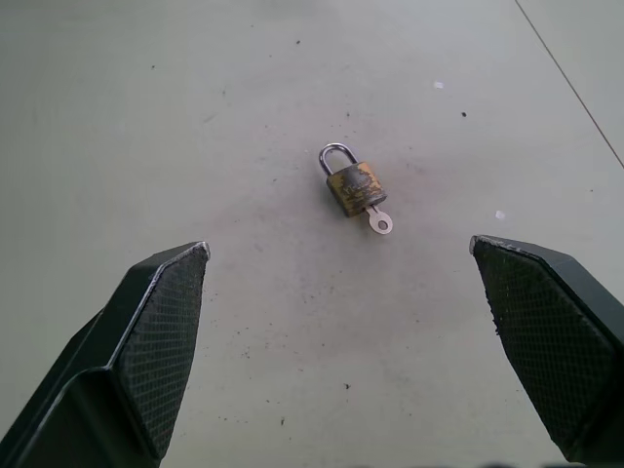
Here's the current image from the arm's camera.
Operator: Say the depth of the brass padlock at (x=355, y=186). I need it in millimeters. A rough figure will do.
Robot: 202 mm from the camera.
Operator: So which is further, the spot at pixel (x=412, y=138) or the spot at pixel (x=337, y=340)?
Robot: The spot at pixel (x=412, y=138) is further away.
Operator: Which object lies further away from the lens, the spot at pixel (x=191, y=331) or the spot at pixel (x=291, y=444)?
Robot: The spot at pixel (x=291, y=444) sits farther back.
